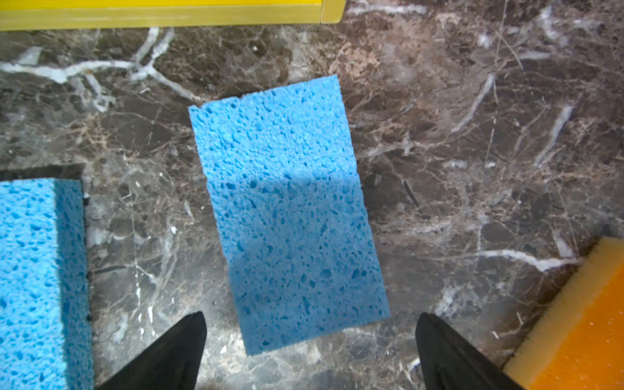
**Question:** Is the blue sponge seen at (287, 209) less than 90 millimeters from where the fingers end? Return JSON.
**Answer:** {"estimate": true}

